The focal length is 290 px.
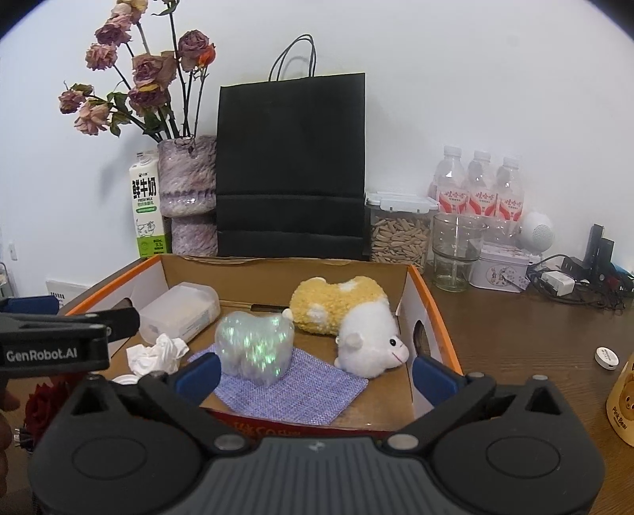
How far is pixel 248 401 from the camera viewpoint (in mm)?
224

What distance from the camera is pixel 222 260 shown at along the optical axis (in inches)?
14.07

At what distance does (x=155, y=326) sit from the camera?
0.279 m

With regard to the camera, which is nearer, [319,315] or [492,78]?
[319,315]

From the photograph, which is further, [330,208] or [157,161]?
[157,161]

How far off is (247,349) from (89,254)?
86.8 cm

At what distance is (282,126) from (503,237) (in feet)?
1.448

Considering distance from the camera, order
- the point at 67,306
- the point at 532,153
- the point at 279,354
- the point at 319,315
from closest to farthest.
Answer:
1. the point at 279,354
2. the point at 319,315
3. the point at 67,306
4. the point at 532,153

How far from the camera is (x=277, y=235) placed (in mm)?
488

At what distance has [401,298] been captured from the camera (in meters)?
0.346

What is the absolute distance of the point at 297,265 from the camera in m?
0.345

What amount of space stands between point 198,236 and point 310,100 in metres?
0.324

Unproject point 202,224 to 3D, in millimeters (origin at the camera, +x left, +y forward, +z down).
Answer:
(223, 530, -119)

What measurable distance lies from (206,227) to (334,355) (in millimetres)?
387

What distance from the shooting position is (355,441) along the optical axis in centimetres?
5.7

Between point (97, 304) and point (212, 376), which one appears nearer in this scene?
point (212, 376)

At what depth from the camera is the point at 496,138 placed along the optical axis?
44.7cm

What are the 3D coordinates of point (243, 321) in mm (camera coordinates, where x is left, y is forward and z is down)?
(64, 247, 31)

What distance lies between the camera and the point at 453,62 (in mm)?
399

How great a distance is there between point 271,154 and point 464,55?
434 millimetres

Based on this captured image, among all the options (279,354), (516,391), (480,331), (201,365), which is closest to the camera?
(516,391)

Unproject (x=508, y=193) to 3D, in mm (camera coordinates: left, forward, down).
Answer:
(-358, 452, -174)

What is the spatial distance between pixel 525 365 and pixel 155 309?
0.419m
